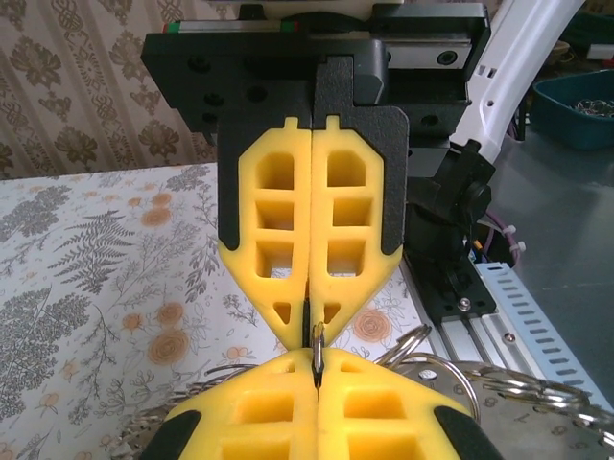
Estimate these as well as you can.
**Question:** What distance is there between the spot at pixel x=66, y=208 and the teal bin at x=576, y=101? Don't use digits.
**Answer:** Ninety-two centimetres.

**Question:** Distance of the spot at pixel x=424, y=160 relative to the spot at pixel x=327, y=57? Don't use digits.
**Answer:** Seven centimetres.

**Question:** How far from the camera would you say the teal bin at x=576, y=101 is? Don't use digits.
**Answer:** Seventy-three centimetres.

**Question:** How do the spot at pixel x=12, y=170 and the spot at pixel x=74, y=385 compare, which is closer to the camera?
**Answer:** The spot at pixel x=74, y=385.

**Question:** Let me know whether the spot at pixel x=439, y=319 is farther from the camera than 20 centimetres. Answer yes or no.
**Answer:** Yes.

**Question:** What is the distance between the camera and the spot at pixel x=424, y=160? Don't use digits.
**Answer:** Fifteen centimetres.

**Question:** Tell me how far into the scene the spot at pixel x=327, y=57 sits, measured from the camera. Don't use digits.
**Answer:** Ten centimetres.

